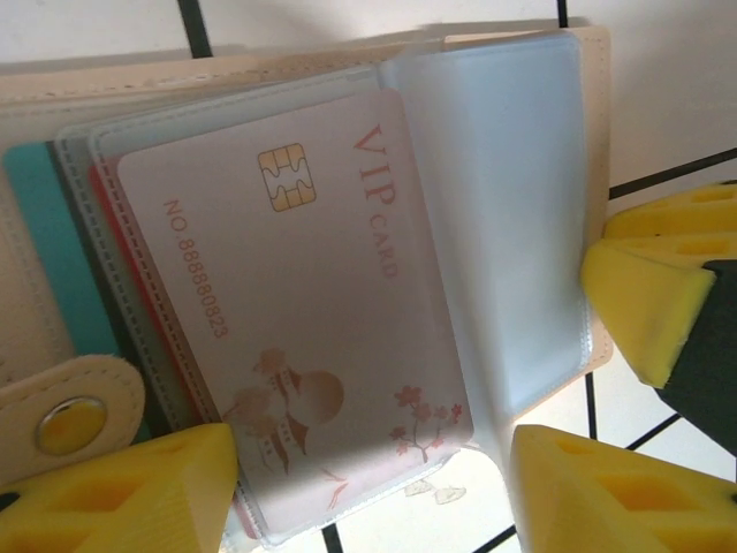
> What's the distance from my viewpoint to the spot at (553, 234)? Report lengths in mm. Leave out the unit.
125
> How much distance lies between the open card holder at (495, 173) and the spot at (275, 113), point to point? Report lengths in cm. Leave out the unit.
5.6
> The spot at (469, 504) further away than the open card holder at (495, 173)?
Yes
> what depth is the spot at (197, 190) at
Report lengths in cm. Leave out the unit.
8.2
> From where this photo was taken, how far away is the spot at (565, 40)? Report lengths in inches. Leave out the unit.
4.6
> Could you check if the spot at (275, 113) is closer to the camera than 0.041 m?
No
